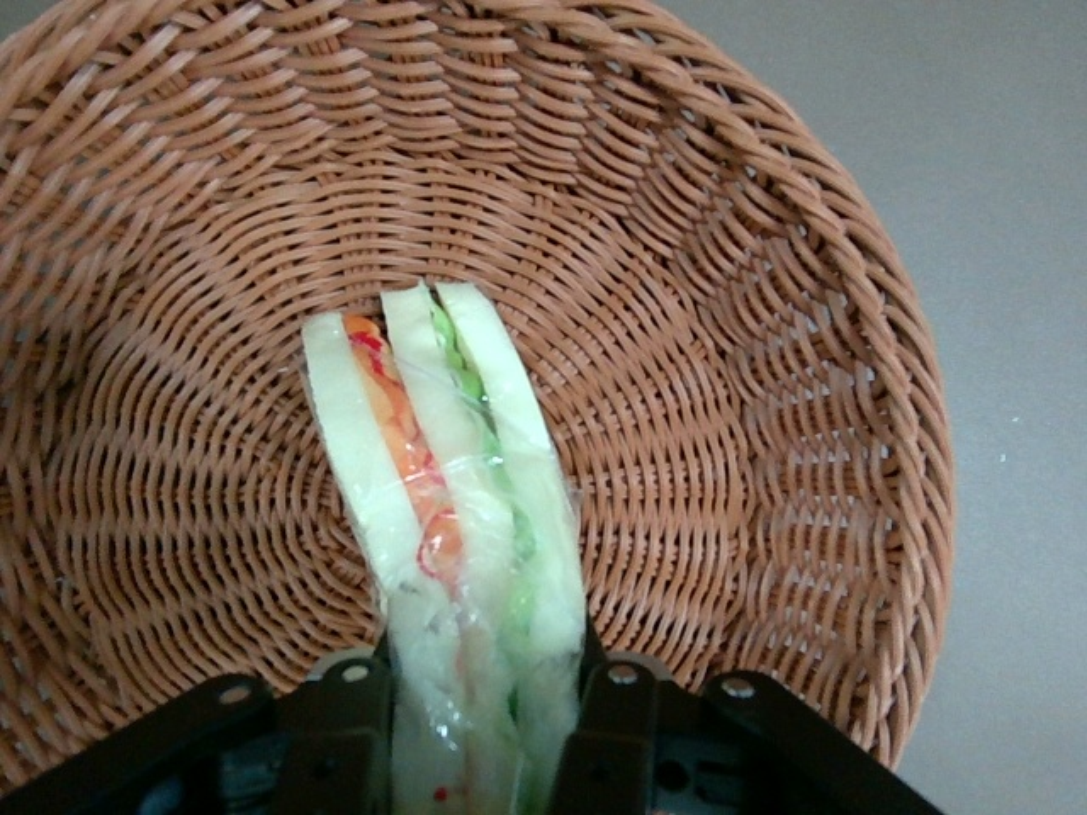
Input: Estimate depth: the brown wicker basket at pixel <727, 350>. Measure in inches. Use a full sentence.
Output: The camera sees the brown wicker basket at pixel <727, 350> at a depth of 8.0 in.
